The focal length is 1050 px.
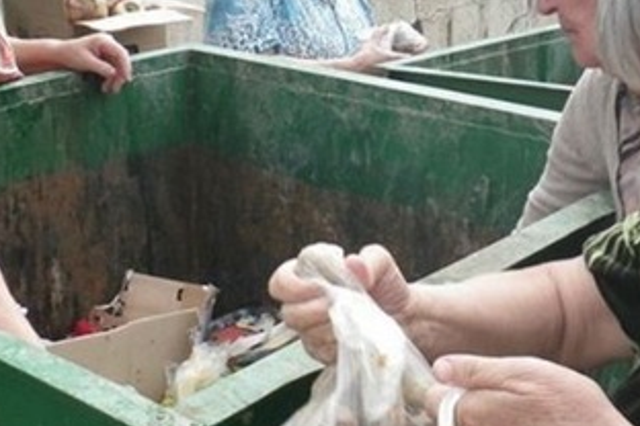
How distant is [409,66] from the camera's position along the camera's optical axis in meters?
2.92

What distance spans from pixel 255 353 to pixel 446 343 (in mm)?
980

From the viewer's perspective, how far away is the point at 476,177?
2354 mm

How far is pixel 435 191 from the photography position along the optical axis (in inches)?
96.2

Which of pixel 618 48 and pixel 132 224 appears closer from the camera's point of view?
pixel 618 48

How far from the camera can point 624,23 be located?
105cm

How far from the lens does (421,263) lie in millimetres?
2572

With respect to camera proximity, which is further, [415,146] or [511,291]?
[415,146]

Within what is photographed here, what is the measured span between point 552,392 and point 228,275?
2032mm

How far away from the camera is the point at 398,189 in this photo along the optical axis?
252cm

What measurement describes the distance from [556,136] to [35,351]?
102 centimetres

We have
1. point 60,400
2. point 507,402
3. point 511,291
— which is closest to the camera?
point 507,402

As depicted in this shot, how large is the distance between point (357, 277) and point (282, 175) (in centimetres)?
140

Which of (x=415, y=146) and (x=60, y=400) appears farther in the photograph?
(x=415, y=146)

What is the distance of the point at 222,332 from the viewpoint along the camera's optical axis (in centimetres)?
274

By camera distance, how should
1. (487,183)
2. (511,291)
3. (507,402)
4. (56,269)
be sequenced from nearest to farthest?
1. (507,402)
2. (511,291)
3. (487,183)
4. (56,269)

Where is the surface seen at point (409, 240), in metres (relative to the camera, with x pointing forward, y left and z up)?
(2.57, -0.22, -0.07)

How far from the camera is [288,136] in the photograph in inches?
107

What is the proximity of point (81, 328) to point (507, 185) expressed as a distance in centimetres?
121

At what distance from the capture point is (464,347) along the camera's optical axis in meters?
1.50

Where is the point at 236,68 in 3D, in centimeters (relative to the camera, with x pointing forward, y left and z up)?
(275, 22, 38)

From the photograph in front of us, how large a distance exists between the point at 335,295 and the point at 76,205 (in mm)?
1594

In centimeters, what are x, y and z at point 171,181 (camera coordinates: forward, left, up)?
(294, 42, 9)
